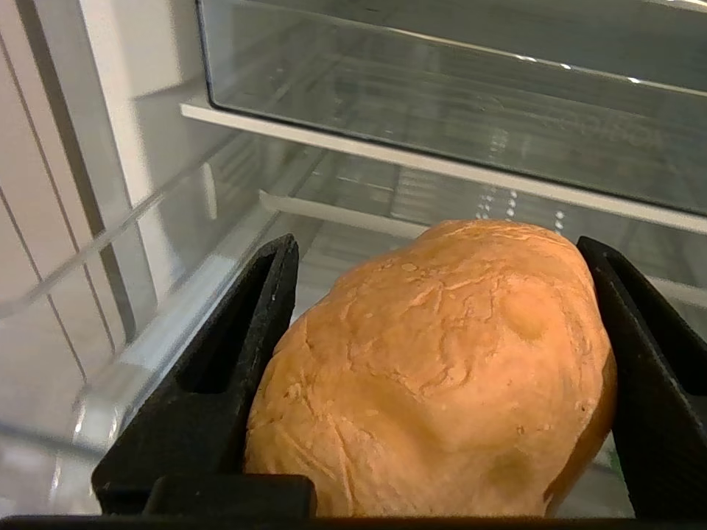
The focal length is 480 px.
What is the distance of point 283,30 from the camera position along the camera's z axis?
0.332 meters

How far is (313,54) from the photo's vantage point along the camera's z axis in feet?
1.121

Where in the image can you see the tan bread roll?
(438, 367)

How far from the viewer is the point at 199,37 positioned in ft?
1.104

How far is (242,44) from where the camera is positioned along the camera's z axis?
13.19 inches

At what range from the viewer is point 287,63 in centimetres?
34.5

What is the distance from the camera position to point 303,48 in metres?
0.339
